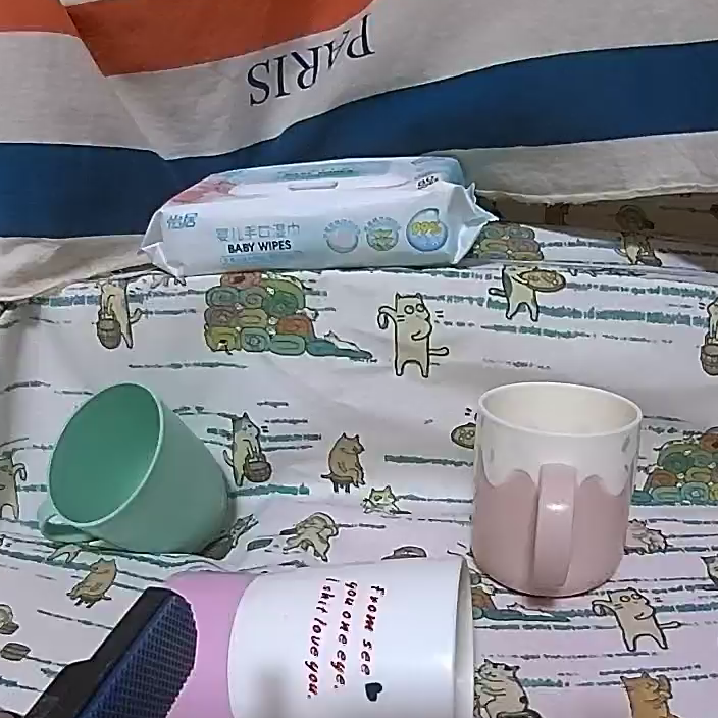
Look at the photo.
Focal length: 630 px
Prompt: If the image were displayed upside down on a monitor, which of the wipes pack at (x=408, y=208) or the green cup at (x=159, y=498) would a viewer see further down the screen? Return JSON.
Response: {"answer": "the wipes pack"}

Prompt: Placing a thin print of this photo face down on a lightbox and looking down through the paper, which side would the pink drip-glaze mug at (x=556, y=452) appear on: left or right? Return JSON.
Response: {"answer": "left"}

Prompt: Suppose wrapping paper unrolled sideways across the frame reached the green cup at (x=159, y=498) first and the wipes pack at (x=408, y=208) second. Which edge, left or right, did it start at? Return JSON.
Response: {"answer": "left"}

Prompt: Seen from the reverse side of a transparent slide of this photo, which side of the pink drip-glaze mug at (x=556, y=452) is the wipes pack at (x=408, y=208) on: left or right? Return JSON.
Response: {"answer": "right"}

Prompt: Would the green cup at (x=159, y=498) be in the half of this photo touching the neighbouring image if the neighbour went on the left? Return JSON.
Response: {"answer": "yes"}

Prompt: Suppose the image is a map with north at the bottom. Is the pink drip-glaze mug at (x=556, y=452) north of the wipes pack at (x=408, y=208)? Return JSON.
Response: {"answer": "yes"}

